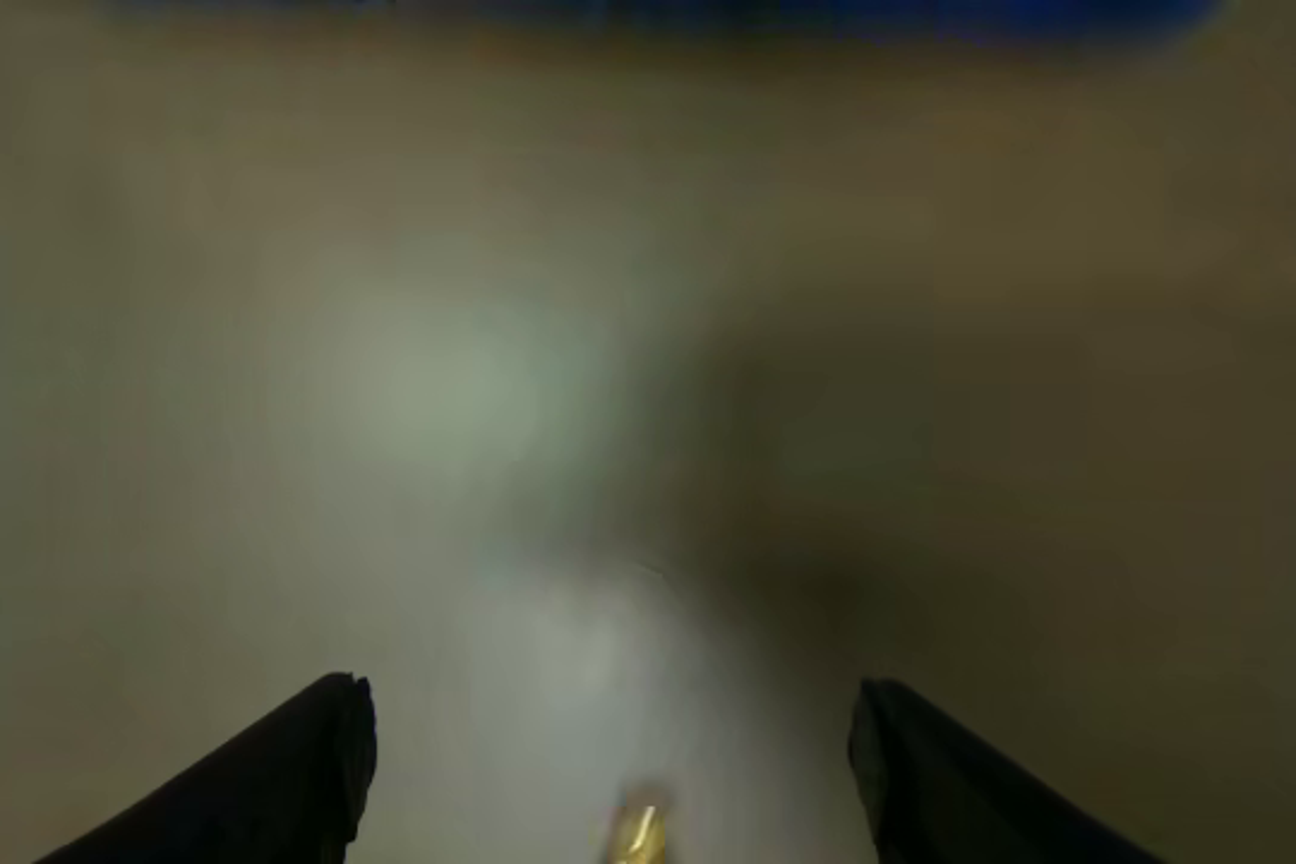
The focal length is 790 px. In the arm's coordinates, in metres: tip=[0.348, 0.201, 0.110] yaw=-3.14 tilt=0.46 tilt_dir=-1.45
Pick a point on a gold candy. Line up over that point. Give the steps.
Gold candy: at (637, 834)
Going straight down, the gripper lands at: (653, 532)
Offset right in the picture ≈ -0.002 m
Offset up in the picture ≈ -0.086 m
Picture right, in the arm's axes = (cos(yaw), sin(yaw)) = (cos(-3.14), sin(-3.14)) = (-1.000, -0.002)
Picture up, in the arm's axes = (-sin(yaw), cos(yaw)) = (0.002, -1.000)
Move = offset right × picture right + offset up × picture up = -0.002 × (-1.000, -0.002) + (-0.086) × (0.002, -1.000) = (0.002, 0.086) m
New position = tip + move = (0.348, 0.201) + (0.002, 0.086) = (0.350, 0.287) m
Distance to move = √(0.002² + 0.086²) = 0.086 m
Lined up already (within 0.02 m)? 0.086 ≥ 0.02, so no
